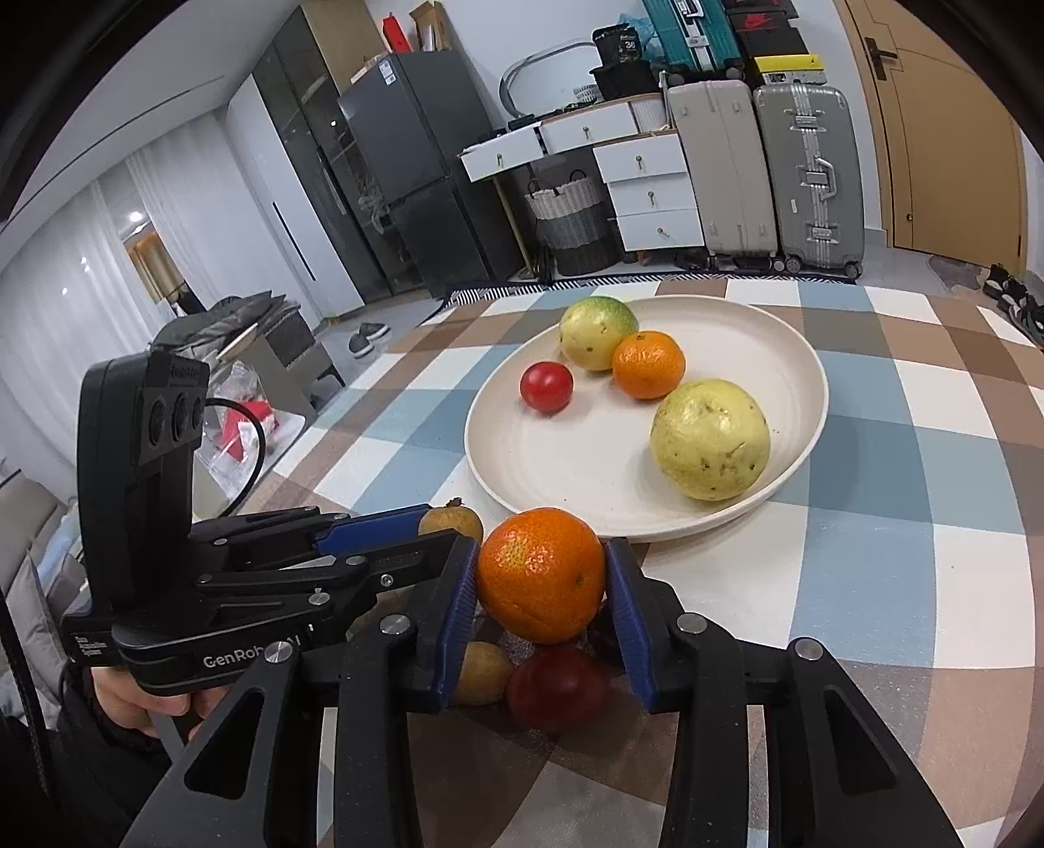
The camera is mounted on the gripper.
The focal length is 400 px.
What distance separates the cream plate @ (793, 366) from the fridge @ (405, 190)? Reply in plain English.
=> Between the cream plate @ (793, 366) and the fridge @ (405, 190), the distance is 259.6 cm.
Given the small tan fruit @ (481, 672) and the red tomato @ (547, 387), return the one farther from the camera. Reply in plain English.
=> Between the red tomato @ (547, 387) and the small tan fruit @ (481, 672), the one that lies farther from the camera is the red tomato.
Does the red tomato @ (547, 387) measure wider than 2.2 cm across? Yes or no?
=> Yes
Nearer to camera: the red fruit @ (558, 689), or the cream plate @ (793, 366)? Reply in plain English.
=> Comparing the red fruit @ (558, 689) and the cream plate @ (793, 366), the smaller distance from the camera belongs to the red fruit.
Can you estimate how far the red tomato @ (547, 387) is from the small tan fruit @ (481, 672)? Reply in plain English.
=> The Euclidean distance from the small tan fruit @ (481, 672) to the red tomato @ (547, 387) measures 17.9 cm.
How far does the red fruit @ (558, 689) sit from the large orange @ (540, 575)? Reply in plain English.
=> Taking depth into account, the large orange @ (540, 575) and the red fruit @ (558, 689) are 4.6 cm apart.
